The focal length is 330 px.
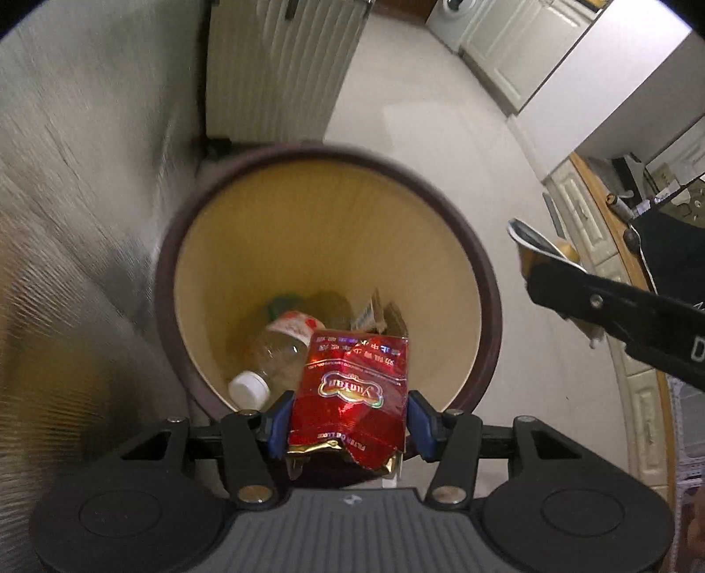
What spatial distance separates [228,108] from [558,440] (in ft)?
2.969

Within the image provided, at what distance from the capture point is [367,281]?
393 mm

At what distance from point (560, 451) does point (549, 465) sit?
0.017 meters

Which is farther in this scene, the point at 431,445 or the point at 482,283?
the point at 482,283

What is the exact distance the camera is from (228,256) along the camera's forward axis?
29.0 cm

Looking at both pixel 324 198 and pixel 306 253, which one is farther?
pixel 306 253

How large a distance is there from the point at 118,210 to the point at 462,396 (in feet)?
1.047

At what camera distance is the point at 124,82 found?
175mm

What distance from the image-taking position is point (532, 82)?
1203 mm

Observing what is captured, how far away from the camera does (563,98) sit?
41.50 inches

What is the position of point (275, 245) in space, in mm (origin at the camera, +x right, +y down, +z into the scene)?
(-81, -81, 340)

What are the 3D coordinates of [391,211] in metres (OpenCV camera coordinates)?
(0.037, -0.104, 0.298)

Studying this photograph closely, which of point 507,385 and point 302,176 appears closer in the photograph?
point 302,176

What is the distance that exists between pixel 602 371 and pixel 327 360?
4.382 feet

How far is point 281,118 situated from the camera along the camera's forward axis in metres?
0.742

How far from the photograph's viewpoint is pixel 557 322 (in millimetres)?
1003

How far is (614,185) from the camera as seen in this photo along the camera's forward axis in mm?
1096
